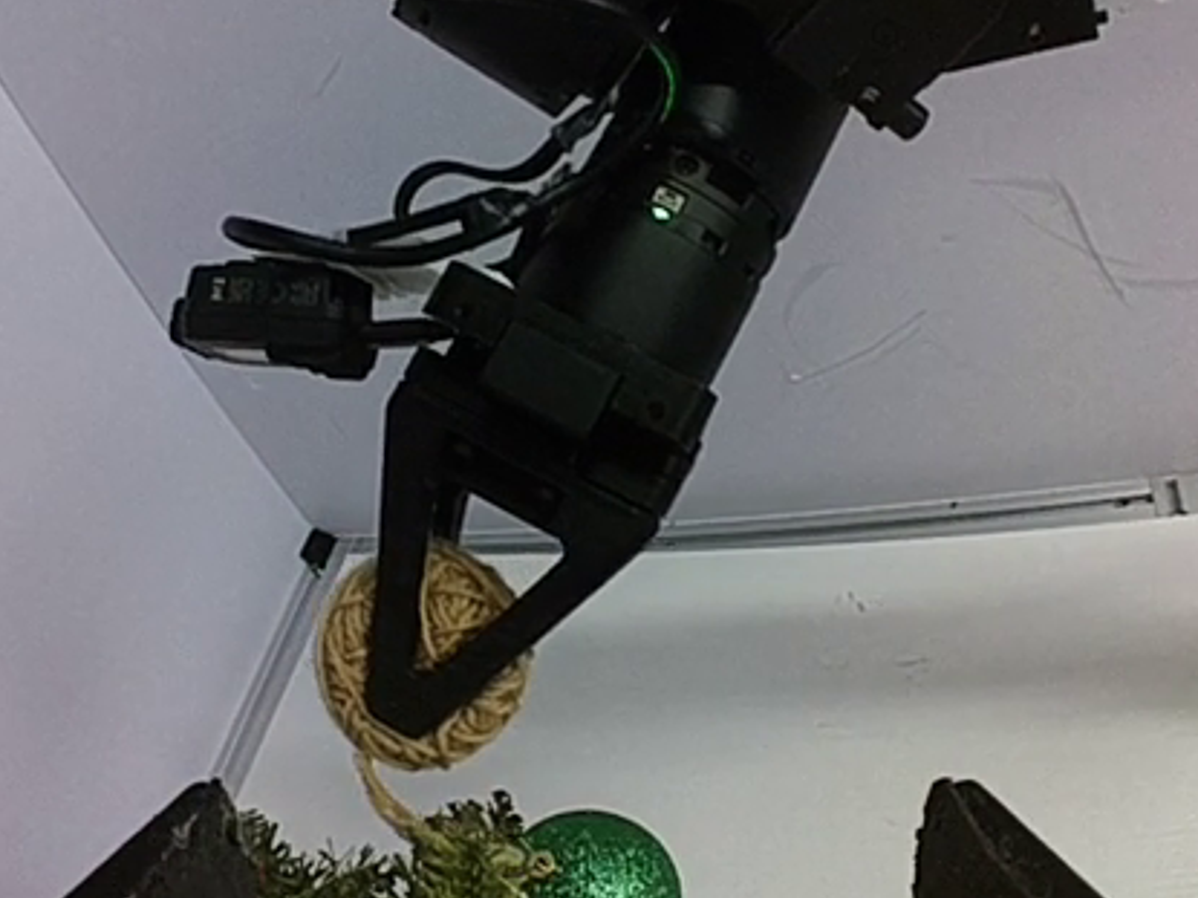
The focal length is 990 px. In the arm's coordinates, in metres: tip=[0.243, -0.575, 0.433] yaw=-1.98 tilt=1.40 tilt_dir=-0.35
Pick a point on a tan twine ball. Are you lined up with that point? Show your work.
Tan twine ball: at (466, 596)
Spot straight below the gripper: below the picture
Error right in the picture ~ -0.057 m
Error up in the picture ~ 0.104 m
Picture right, in the arm's axes = (cos(yaw), sin(yaw)) = (cos(-1.98), sin(-1.98)) = (-0.398, -0.917)
Picture up, in the arm's axes = (-sin(yaw), cos(yaw)) = (0.917, -0.398)
Move = error right * picture right + error up * picture up = -0.057 * (-0.398, -0.917) + 0.104 * (0.917, -0.398) = (0.118, 0.011) m
Target = tip + move = (0.243, -0.575) + (0.118, 0.011) = (0.361, -0.564) m
Length of the move = sqrt(0.118**2 + 0.011**2) = 0.119 m
Lined up (within 0.02 m)? 0.119 >= 0.02, so no
